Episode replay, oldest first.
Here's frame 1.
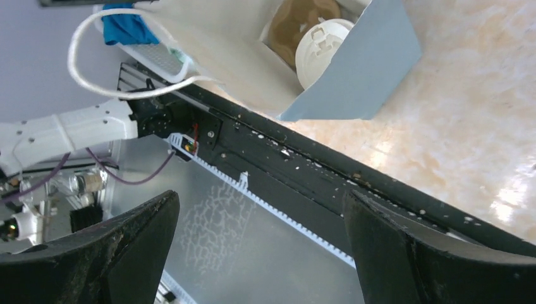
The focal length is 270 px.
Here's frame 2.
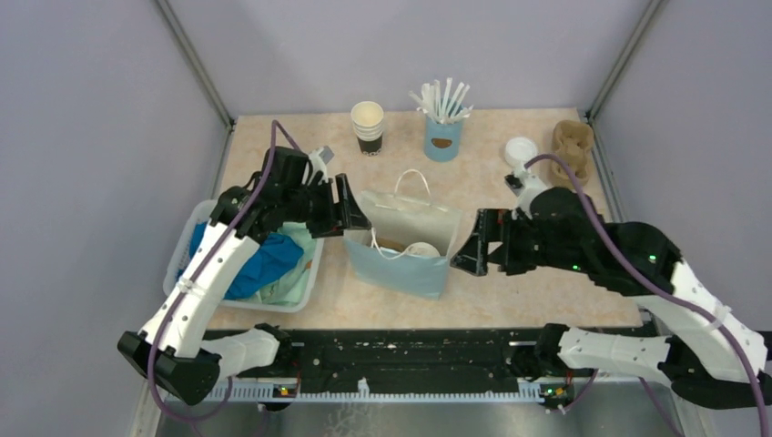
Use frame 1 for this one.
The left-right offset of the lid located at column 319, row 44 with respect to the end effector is 6.3 cm to the right.
